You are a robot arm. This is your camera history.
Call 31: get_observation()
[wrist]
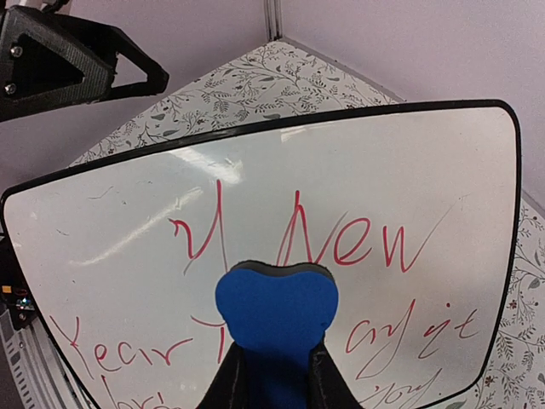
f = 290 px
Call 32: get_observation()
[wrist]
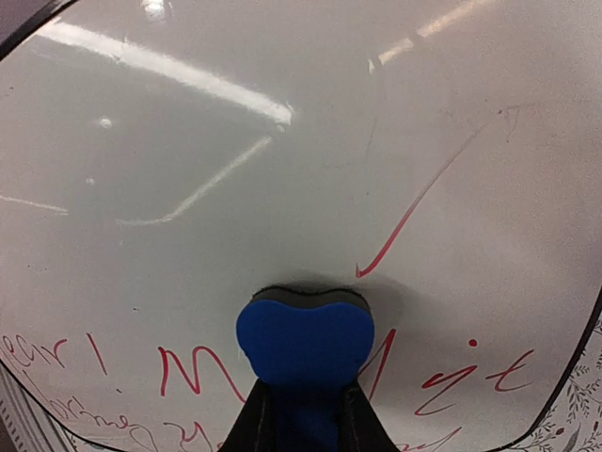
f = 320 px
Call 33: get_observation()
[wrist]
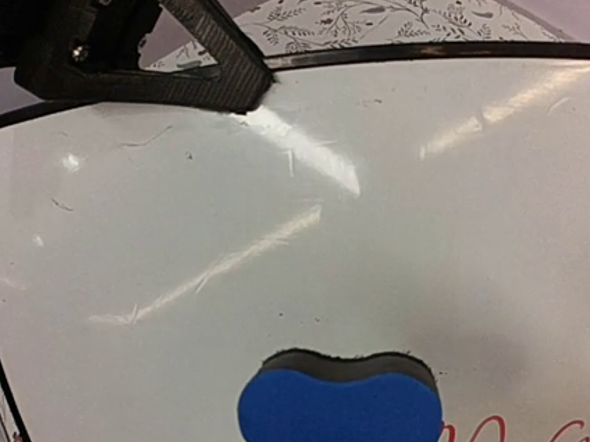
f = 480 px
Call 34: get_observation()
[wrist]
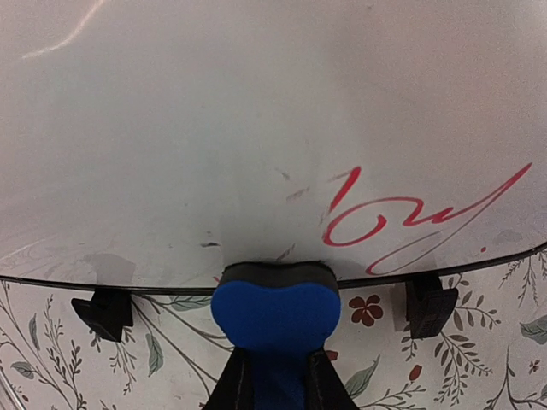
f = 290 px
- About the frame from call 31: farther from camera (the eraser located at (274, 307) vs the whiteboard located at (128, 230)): The whiteboard
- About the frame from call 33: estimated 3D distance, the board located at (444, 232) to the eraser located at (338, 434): 94 millimetres
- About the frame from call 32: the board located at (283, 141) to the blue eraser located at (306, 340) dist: 53 millimetres
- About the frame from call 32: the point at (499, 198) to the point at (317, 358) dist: 73 millimetres
